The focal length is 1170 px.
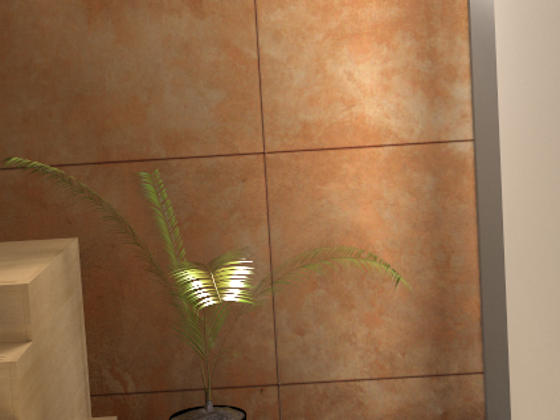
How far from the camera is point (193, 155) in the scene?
453 centimetres

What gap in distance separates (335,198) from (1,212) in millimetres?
1299

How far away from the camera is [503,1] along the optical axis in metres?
2.79

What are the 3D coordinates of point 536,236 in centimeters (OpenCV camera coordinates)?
(57, 6, 261)

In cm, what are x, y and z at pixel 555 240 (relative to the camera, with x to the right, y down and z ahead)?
(57, 6, 244)

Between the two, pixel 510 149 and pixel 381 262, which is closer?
pixel 510 149

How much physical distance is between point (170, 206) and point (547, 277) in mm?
2259

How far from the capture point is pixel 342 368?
464 cm

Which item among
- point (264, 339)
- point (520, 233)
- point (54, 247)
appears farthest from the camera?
point (264, 339)

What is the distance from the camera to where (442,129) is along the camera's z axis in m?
4.54

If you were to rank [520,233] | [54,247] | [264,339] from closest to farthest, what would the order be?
[520,233] < [54,247] < [264,339]

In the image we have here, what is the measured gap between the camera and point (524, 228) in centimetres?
272

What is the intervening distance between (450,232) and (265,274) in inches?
29.1

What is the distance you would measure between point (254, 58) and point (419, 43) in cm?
63

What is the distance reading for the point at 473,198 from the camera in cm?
458

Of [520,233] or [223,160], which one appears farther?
[223,160]

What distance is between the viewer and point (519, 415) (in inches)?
115

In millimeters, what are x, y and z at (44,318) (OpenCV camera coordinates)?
(-764, 352, 3793)

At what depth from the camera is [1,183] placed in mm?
4532

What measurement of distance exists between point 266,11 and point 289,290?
109 cm

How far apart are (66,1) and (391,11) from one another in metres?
1.24

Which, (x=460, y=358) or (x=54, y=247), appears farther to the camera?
(x=460, y=358)

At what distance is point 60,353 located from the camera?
404 cm
